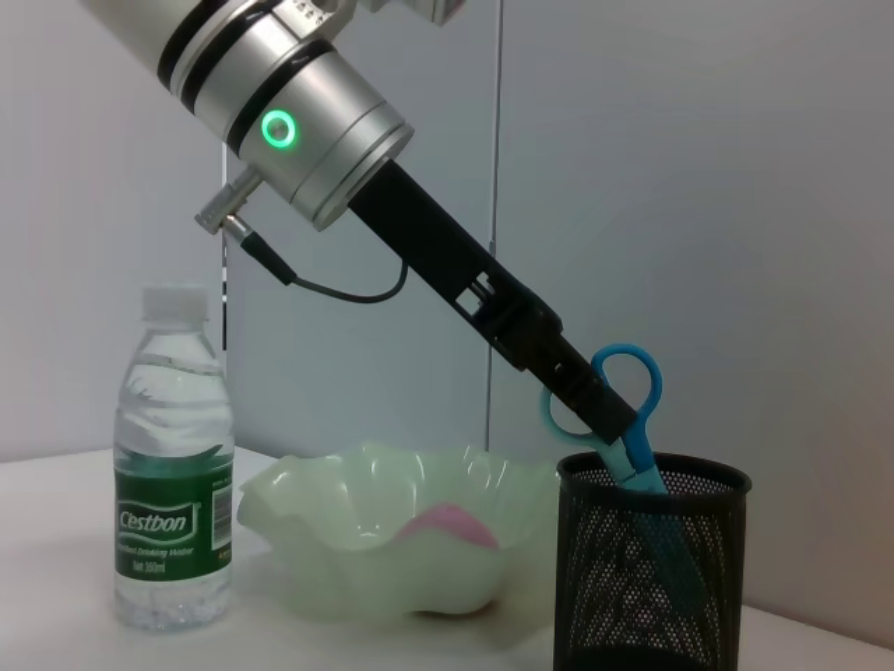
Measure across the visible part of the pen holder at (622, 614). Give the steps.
Real span ~ 7.6 cm
Opposite edges: (558, 561), (742, 566)
Apparent span = sqrt((742 - 558)**2 + (566 - 561)**2) = 184 px
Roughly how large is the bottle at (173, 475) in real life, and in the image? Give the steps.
Real span ~ 17.4 cm
Opposite edges: (173, 287), (173, 628)
Apparent span = 628 - 287 = 341 px
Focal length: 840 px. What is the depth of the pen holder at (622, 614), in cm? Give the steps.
Distance = focal length * real span / apparent span = 840 * 7.6 / 184 = 34.7 cm
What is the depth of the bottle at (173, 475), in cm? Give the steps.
Distance = focal length * real span / apparent span = 840 * 17.4 / 341 = 42.9 cm
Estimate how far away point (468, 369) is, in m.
0.652
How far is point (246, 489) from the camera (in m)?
0.502
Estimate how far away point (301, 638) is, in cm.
43.7
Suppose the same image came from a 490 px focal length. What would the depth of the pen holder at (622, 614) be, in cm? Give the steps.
Distance = focal length * real span / apparent span = 490 * 7.6 / 184 = 20.2 cm
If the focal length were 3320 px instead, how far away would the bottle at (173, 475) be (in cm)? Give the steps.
Distance = focal length * real span / apparent span = 3320 * 17.4 / 341 = 169.4 cm
